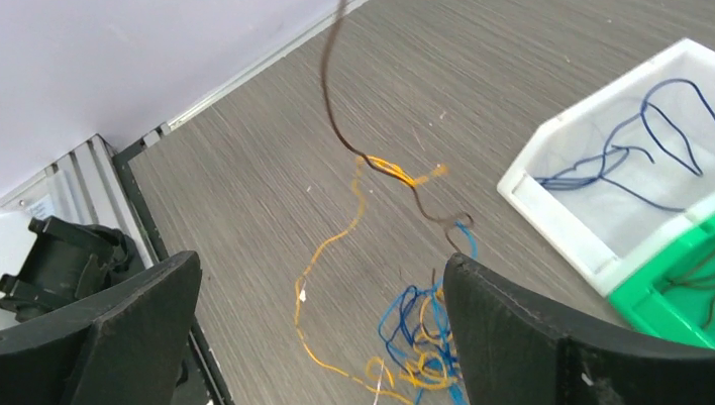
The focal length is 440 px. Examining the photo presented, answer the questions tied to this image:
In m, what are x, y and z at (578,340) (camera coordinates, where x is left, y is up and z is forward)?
(-0.037, -0.023, 0.075)

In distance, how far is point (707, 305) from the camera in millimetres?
330

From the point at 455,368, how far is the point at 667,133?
27.5 cm

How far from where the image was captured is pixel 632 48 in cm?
47.6

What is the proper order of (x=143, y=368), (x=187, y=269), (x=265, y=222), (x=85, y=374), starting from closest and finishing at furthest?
(x=85, y=374) → (x=143, y=368) → (x=187, y=269) → (x=265, y=222)

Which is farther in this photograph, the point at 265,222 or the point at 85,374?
the point at 265,222

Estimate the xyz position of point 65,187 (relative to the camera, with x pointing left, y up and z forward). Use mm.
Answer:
(401, 21, 568)

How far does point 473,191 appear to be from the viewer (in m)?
0.429

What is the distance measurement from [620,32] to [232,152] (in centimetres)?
45.7

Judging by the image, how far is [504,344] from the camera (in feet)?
0.328

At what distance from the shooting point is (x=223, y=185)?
50.8 centimetres

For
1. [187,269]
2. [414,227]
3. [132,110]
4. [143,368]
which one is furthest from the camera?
[132,110]

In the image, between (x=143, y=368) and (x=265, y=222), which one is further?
(x=265, y=222)

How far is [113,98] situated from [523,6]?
0.560 m

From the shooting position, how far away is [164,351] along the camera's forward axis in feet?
0.371

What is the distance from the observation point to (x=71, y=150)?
60.9 cm

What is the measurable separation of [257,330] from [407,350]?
0.461 ft

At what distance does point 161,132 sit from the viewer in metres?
0.628

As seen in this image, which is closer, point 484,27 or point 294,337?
point 294,337

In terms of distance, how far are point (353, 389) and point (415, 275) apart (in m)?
0.111

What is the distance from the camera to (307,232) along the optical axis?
447 mm

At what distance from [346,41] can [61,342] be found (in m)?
0.579

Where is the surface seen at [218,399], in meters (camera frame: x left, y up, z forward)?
(0.125, -0.177, 0.381)
